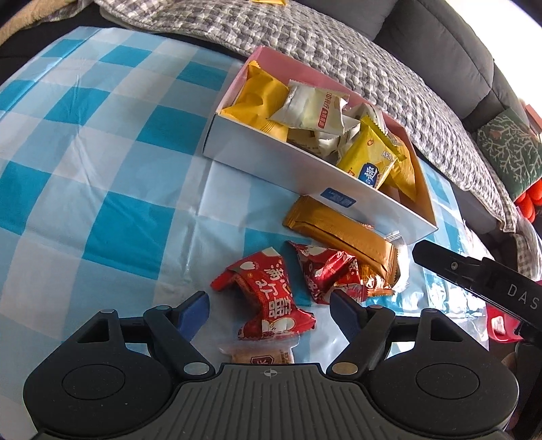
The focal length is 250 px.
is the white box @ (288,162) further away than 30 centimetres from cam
no
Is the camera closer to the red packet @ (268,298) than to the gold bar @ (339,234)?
yes
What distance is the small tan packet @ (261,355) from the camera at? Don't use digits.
fourteen centimetres
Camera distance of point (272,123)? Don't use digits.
twenty centimetres
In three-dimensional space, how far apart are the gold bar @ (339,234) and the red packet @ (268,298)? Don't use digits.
nine centimetres
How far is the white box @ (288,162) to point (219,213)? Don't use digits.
seven centimetres
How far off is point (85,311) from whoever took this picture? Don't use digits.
twelve centimetres
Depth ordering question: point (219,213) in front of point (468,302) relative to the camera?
yes
